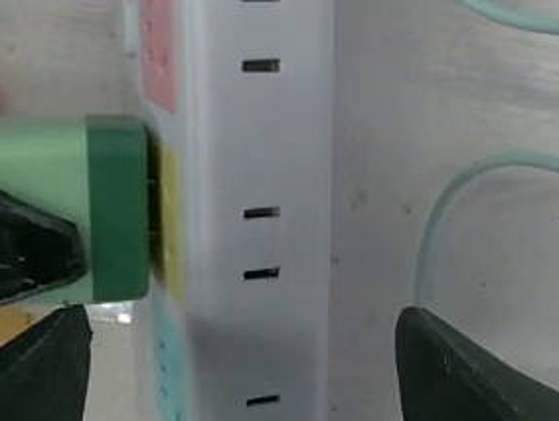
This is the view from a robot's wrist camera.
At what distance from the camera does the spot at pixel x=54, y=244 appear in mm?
163
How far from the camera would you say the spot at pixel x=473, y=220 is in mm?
230
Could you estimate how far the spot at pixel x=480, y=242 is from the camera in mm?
229
